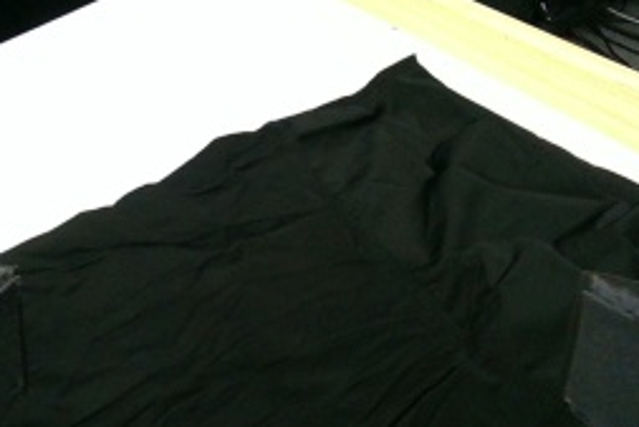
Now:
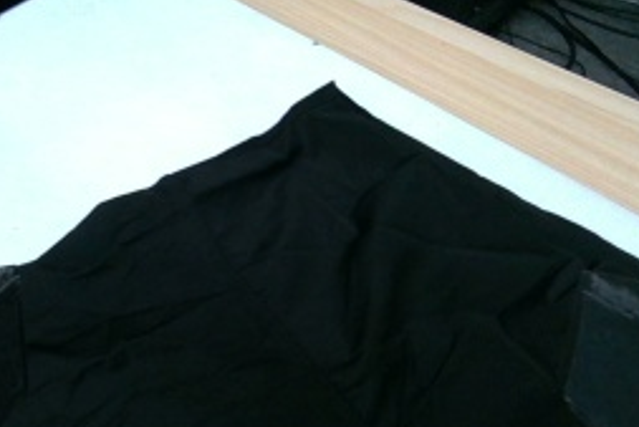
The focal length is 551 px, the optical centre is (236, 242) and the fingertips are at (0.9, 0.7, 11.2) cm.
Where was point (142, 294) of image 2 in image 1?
[254, 208]
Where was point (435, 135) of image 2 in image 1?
[501, 105]
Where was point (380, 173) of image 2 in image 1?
[452, 129]
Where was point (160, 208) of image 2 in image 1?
[267, 144]
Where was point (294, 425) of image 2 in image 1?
[383, 307]
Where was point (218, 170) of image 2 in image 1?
[315, 119]
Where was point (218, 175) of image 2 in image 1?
[316, 122]
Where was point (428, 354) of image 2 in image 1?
[493, 264]
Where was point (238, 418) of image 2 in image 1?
[336, 300]
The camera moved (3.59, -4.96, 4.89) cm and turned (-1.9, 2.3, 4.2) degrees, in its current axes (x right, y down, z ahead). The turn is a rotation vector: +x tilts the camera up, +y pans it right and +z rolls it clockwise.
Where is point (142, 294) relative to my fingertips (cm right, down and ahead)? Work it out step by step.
Match in image 1: (254, 208)
Lens distortion: small
Corrected for the turn = (254, 208) rotated by (1.9, -2.3, -4.2) degrees = (229, 189)
Shift in y = 189 - 294 = -105 px
Pixels from centre = 189 - 242 = -53 px
Depth = (focal length * move down - pixels from centre * move ahead) / shift = (551 * (-4.96) - (-53) * 4.89) / (-105) = (-2732.96 - (-259.17)) / (-105) = -2473.79 / (-105) = 23.6 cm
Right of the camera = (x - centre x) * depth / focal length = (142 - 236) * 23.6 / 551 = -4.0 cm
Down from the camera = (y - centre y) * depth / focal length = (294 - 242) * 23.6 / 551 = 2.2 cm
Offset = (right, down, depth) - fingertips = (-4.0, 2.2, 23.6) - (0.9, 0.7, 11.2) = (-4.9, 1.5, 12.4) cm
Between the fingers? no
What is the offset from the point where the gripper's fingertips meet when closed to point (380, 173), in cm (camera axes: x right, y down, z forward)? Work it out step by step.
Match in image 1: (452, 129)
Lens distortion: small
Corrected for the turn = (452, 129) rotated by (1.9, -2.3, -4.2) degrees = (419, 97)
Shift in y = 97 - 173 = -76 px
Pixels from centre = 97 - 242 = -145 px
Depth = (focal length * move down - pixels from centre * move ahead) / shift = (551 * (-4.96) - (-145) * 4.89) / (-76) = (-2732.96 - (-709.05)) / (-76) = -2023.91 / (-76) = 26.6 cm
Right of the camera = (x - centre x) * depth / focal length = (380 - 236) * 26.6 / 551 = 7.0 cm
Down from the camera = (y - centre y) * depth / focal length = (173 - 242) * 26.6 / 551 = -3.3 cm
Offset = (right, down, depth) - fingertips = (7.0, -3.3, 26.6) - (0.9, 0.7, 11.2) = (6.1, -4.0, 15.4) cm
Between the fingers? no
